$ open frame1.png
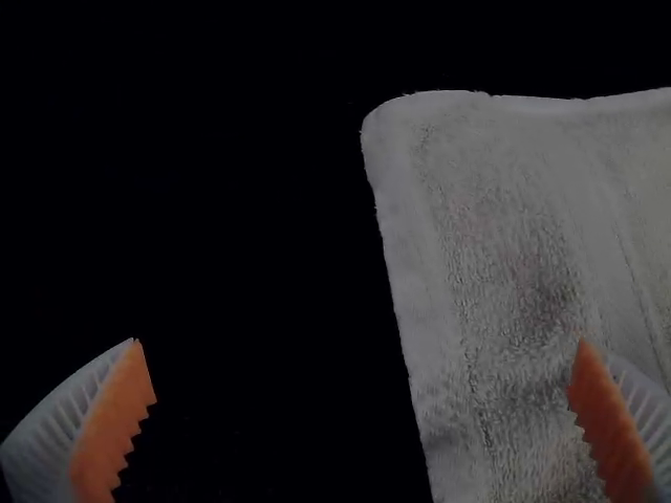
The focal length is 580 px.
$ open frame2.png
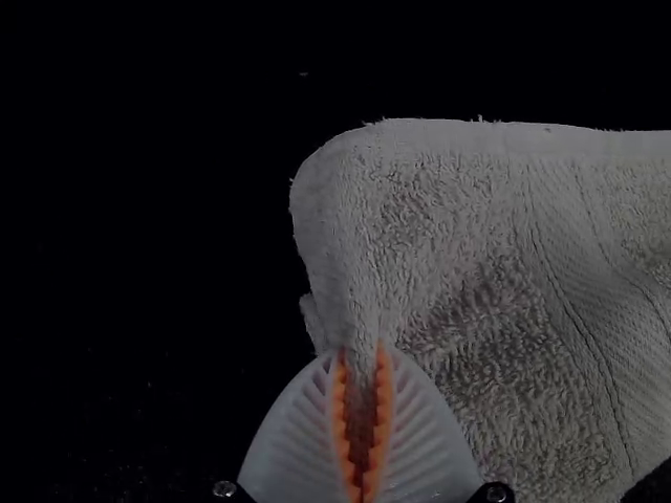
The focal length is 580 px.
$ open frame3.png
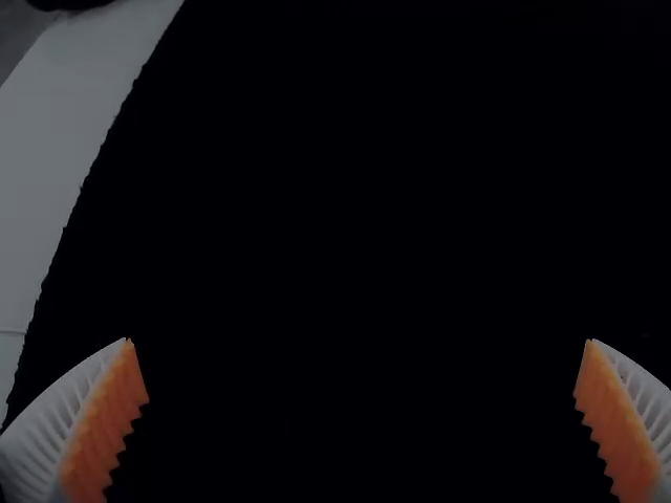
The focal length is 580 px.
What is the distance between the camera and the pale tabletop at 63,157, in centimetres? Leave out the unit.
37.9

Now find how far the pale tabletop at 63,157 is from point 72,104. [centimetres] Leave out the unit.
7.9

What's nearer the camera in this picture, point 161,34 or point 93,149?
point 93,149

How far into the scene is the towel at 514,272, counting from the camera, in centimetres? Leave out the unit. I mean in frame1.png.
18.6

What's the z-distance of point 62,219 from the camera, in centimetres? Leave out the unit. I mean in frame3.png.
33.7

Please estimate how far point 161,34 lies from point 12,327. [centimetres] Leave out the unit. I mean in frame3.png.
33.9

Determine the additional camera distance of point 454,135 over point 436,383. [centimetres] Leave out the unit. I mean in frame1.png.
3.2

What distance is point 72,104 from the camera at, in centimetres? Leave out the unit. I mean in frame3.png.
42.7

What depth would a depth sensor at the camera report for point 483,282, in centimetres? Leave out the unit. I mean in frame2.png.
15.2

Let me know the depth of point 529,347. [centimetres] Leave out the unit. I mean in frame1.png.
17.6

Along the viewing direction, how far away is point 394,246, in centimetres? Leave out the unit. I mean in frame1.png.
19.0

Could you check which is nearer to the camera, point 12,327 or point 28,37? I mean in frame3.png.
point 12,327

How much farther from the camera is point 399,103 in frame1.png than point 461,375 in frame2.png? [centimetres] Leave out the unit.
6.1

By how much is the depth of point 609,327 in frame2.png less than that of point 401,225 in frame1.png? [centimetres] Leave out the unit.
4.3

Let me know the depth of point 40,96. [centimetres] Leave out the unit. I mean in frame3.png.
44.4

